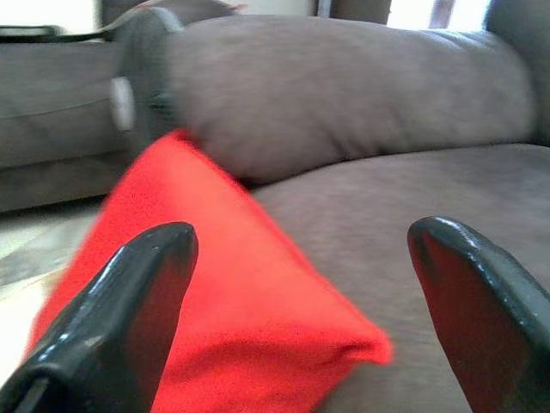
Would you say pixel 302,187 or pixel 91,113 is farther from the camera? -> pixel 91,113
Would you say pixel 125,79 or pixel 190,358 is farther from the camera? -> pixel 125,79
Would you say pixel 468,134 or pixel 510,191 is farther from the camera? -> pixel 468,134
Would you say pixel 223,361 sits under 0.41 meters away from the camera? (Y/N) -> Y
Pixel 302,187 from pixel 190,358, distance (m)? Number only. -> 0.214
dist pixel 510,191 to pixel 468,134 (m)? Number only. -> 0.178
